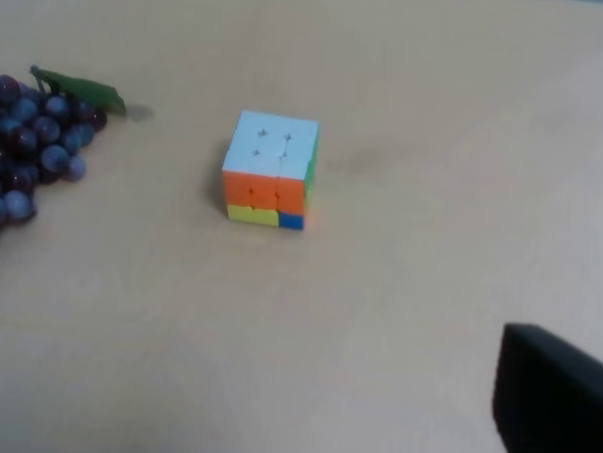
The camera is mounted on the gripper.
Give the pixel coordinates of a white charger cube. not in view
